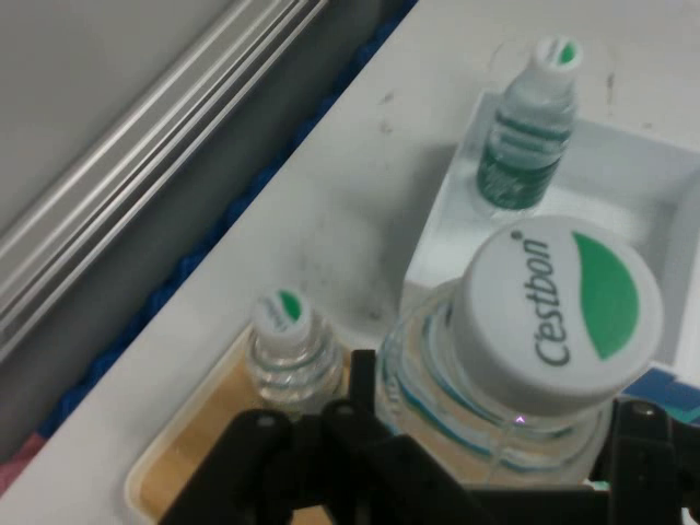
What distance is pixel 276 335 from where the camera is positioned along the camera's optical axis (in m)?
0.338

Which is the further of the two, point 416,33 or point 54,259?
point 416,33

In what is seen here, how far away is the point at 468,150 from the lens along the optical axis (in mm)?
561

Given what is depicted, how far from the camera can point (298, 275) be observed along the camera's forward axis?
0.570 metres

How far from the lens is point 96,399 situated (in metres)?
0.521

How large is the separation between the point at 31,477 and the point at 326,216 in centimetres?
31.2

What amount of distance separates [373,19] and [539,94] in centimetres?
59.0

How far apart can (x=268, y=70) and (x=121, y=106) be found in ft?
0.557

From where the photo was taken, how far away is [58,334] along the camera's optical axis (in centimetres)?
69.1

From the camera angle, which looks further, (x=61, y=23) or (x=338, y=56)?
(x=338, y=56)

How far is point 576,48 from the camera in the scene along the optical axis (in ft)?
1.424

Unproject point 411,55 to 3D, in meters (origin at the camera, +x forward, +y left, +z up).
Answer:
(0.686, -0.063, 0.214)

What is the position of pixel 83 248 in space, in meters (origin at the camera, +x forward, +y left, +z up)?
(0.641, 0.257, 0.012)

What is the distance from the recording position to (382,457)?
0.108 metres

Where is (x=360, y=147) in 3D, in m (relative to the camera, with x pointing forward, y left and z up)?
(0.632, -0.009, 0.110)

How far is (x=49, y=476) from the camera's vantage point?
0.494 metres

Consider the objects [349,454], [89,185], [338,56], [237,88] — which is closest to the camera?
[349,454]

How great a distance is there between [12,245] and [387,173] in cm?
35.3

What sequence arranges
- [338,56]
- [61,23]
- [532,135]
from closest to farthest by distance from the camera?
[532,135]
[61,23]
[338,56]

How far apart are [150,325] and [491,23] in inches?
18.33

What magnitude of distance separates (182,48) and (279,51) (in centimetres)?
10.9

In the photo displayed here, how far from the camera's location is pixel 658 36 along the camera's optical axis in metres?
0.695

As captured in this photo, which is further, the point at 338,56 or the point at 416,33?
the point at 338,56
